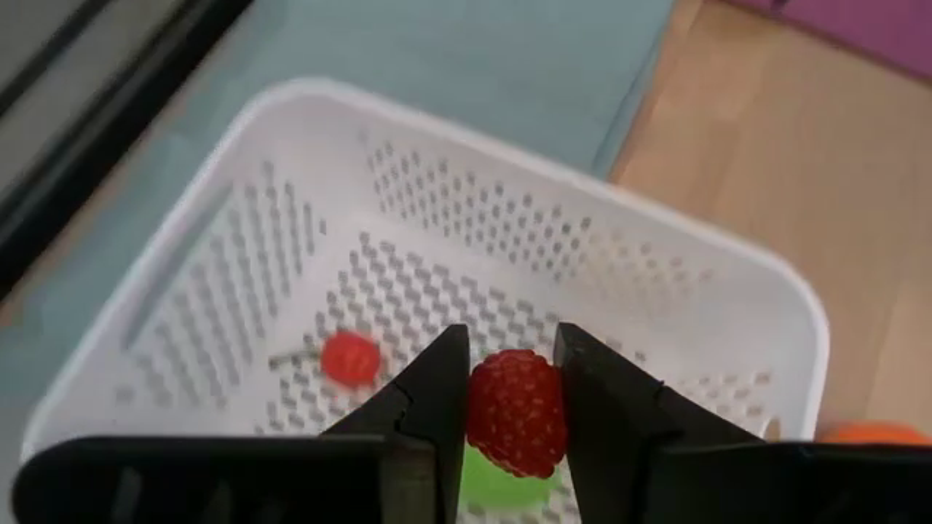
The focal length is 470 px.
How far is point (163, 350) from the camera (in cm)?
15.7
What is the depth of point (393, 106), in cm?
15.7
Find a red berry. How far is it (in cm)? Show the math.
Location: (351, 358)
Opposite edges: (323, 350), (377, 368)
Size in the image = √((377 - 323)² + (368 - 350)²) = 57 px
True size ≈ 2.3 cm
Distance from the camera = focal length × true size / size in the image = 470 × 2.3 / 57 = 19.0 cm
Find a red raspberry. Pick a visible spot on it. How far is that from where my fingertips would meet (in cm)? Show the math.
Where the fingertips would meet: pixel (514, 349), depth ≈ 11.0 cm
Red raspberry: pixel (516, 424), depth ≈ 8.9 cm
Ahead = object depth - fingertip depth = 8.9 - 11.0 = -2.1 cm
Right of the fingertips ≈ -0.1 cm
Down from the fingertips ≈ 1.1 cm
Total distance = √(ahead² + right² + down²) = √((-2.1)² + (-0.1)² + 1.1²) = 2.4 cm
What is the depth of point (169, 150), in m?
0.247
